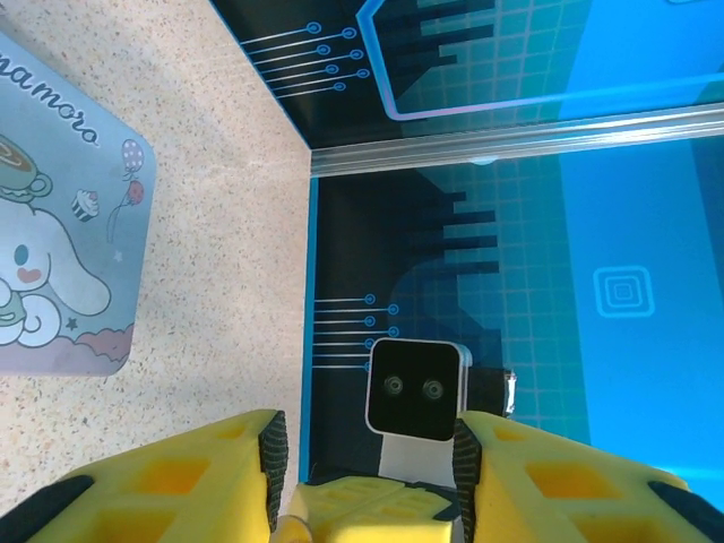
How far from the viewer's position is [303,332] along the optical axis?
675mm

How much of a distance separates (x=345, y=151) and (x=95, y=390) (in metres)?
0.588

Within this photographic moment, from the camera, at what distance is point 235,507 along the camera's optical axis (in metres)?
0.062

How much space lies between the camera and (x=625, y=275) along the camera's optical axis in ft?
2.128

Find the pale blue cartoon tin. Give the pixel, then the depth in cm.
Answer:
(70,215), 19.4 cm

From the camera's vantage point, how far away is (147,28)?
1.190 ft

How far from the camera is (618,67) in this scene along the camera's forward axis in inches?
23.15

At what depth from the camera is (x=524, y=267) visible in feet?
2.258

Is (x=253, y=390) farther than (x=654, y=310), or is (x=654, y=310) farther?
(x=654, y=310)

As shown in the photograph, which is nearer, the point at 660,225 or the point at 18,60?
the point at 18,60

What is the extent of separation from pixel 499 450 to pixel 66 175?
20.8 cm

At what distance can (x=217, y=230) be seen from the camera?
1.484ft

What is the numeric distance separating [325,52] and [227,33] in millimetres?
127

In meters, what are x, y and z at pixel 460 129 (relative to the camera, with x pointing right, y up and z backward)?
(0.165, 0.235, -0.731)

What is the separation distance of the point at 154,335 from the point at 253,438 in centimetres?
31.5

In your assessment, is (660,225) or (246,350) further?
(660,225)

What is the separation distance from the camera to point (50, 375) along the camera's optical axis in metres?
0.183

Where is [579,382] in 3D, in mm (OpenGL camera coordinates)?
(312, -161, -627)
